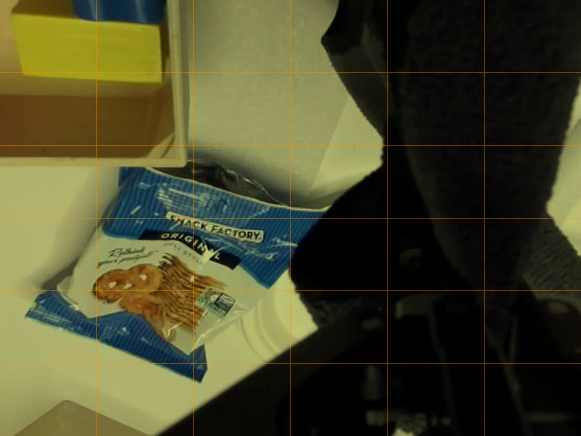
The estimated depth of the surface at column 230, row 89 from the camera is 361mm.
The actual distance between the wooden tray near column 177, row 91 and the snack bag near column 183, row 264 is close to 180mm.
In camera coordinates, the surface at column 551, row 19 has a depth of 96mm.
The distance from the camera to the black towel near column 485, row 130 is 108mm.
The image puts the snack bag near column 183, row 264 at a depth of 410mm.
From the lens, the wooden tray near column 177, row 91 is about 253mm away.
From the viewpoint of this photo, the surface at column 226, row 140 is 384mm away.
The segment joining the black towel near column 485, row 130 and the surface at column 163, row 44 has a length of 202mm.
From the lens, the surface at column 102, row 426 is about 545mm away.
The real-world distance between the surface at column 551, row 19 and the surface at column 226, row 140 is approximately 301mm.
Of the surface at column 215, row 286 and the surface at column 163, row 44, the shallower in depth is the surface at column 163, row 44.
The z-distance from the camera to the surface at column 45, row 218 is 405mm.
